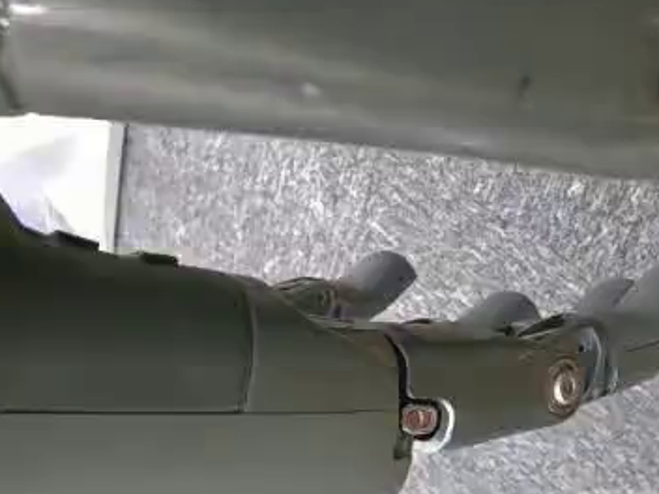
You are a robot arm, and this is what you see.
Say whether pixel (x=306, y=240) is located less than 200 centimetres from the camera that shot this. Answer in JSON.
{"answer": true}

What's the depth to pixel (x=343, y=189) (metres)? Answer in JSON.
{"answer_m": 0.949}

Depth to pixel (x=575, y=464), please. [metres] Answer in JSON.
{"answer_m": 0.798}

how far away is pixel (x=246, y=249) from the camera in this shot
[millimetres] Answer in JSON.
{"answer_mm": 1142}

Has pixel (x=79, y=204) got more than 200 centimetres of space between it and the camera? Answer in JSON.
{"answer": false}

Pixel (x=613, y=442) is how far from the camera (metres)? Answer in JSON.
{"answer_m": 0.752}

